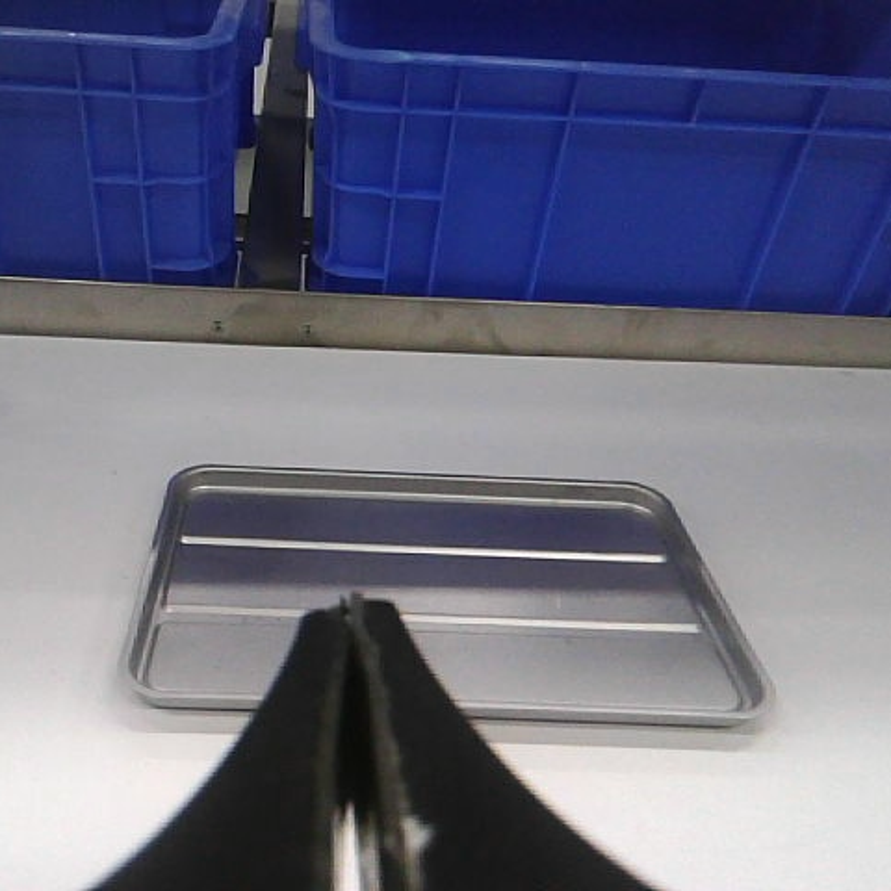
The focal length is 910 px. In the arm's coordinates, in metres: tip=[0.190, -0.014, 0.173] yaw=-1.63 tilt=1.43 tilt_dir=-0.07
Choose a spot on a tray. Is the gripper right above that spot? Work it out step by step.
Tray: at (440, 591)
Where the gripper would land: below the image
Gap right in the image ≈ 0.043 m
Gap up in the image ≈ 0.214 m
Image right, in the arm's axes = (cos(yaw), sin(yaw)) = (cos(-1.63), sin(-1.63)) = (-0.059, -0.998)
Image up, in the arm's axes = (-sin(yaw), cos(yaw)) = (0.998, -0.059)
Move = gap right * image right + gap up * image up = 0.043 * (-0.059, -0.998) + 0.214 * (0.998, -0.059) = (0.211, -0.056) m
Goal = tip + move = (0.190, -0.014) + (0.211, -0.056) = (0.401, -0.070) m
Distance to move = sqrt(0.211^2 + (-0.056)^2) = 0.218 m
Lined up (within 0.02 m)? 0.218 >= 0.02, so no
